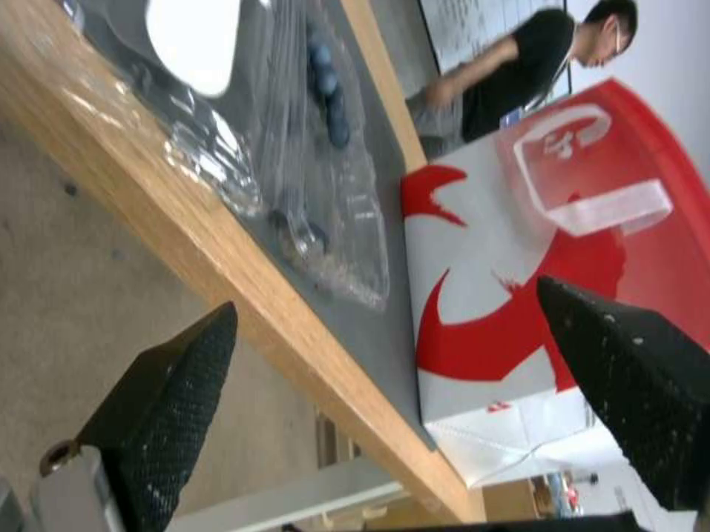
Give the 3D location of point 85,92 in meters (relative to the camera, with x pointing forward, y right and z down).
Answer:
(0.122, -0.092, -0.045)

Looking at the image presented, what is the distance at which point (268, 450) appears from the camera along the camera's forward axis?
4.084 ft

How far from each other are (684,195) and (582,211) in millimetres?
89

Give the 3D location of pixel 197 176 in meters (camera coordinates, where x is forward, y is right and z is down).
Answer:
(0.161, -0.070, -0.030)

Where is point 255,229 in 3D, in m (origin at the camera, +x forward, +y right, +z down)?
(0.189, -0.052, -0.014)

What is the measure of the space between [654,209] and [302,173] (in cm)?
30.1

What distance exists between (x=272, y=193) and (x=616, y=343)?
16.9 centimetres

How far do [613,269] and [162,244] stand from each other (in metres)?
0.365

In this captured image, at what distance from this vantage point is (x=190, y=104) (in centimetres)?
16.5

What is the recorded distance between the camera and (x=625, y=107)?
378mm

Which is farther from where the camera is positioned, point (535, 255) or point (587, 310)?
point (535, 255)

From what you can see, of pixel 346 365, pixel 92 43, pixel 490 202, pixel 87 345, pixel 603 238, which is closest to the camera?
pixel 92 43

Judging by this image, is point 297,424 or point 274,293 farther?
point 297,424

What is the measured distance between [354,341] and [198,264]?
5.27 inches

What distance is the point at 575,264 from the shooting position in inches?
13.68

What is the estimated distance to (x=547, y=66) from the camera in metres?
1.621

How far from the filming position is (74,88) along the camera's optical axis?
0.391 feet

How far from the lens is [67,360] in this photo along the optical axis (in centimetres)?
76.2

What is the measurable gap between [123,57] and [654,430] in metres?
0.188

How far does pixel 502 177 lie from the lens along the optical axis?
43.5 centimetres

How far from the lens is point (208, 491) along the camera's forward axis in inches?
39.44

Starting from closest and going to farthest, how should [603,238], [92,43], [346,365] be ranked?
1. [92,43]
2. [346,365]
3. [603,238]

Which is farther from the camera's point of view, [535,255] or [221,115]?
[535,255]
